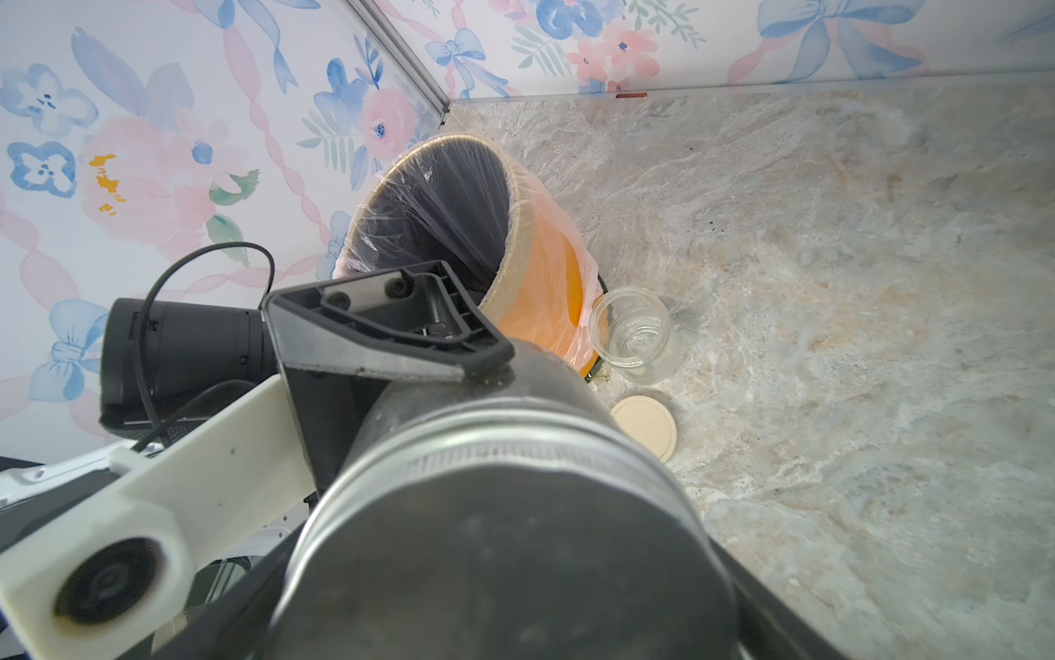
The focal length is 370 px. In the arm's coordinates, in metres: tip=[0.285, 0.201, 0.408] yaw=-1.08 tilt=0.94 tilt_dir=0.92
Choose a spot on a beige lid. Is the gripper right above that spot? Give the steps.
Beige lid: pixel (643, 416)
Spot straight below the gripper: (677, 497)
Offset right in the picture ≈ -0.026 m
Offset up in the picture ≈ 0.085 m
Picture right, in the arm's axes = (cos(yaw), sin(yaw)) = (cos(-1.08), sin(-1.08)) = (0.471, -0.882)
Picture up, in the arm's axes = (-sin(yaw), cos(yaw)) = (0.882, 0.471)
Move = offset right × picture right + offset up × picture up = -0.026 × (0.471, -0.882) + 0.085 × (0.882, 0.471) = (0.063, 0.063) m
Goal = tip + move = (0.285, 0.201) + (0.063, 0.063) = (0.348, 0.264) m
Distance to move = √(0.063² + 0.063²) = 0.089 m
Lined up (within 0.02 m)? 0.089 ≥ 0.02, so no
